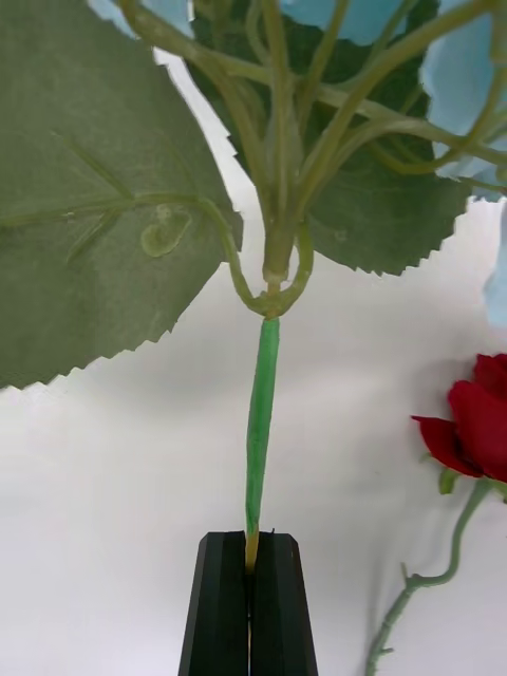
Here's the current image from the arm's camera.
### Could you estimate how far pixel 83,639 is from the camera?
Close to 25.1 centimetres.

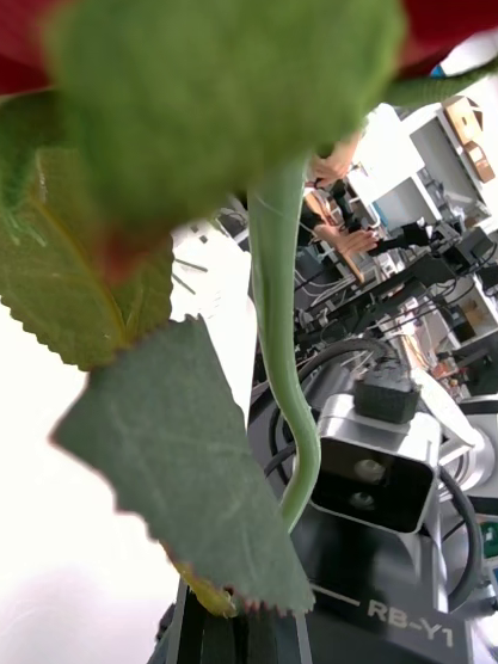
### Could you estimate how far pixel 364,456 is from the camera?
Close to 15.3 centimetres.

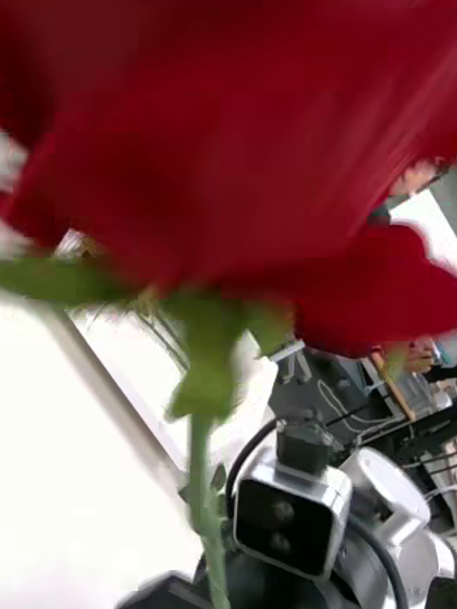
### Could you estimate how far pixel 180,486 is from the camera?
Close to 65.8 centimetres.

